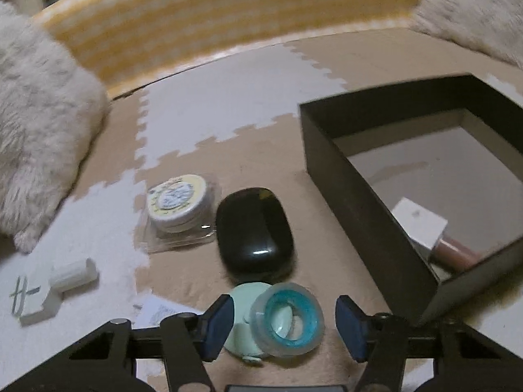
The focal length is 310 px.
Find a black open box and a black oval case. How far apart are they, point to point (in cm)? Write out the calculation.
Black open box: at (363, 218), depth: about 18.0 cm
Black oval case: at (254, 236), depth: about 20.1 cm
Difference across the image: about 6.9 cm
Depth difference = 20.1 - 18.0 = 2.1 cm
Straight-line distance = sqrt(difference across the image^2 + depth difference^2) = sqrt(6.9^2 + 2.1^2) = 7.2 cm
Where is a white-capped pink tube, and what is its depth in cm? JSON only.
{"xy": [425, 232], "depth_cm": 19.1}
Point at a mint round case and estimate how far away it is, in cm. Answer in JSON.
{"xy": [245, 321], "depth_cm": 17.9}
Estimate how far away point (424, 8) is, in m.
0.505
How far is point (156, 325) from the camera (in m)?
0.172
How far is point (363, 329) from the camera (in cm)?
9.9
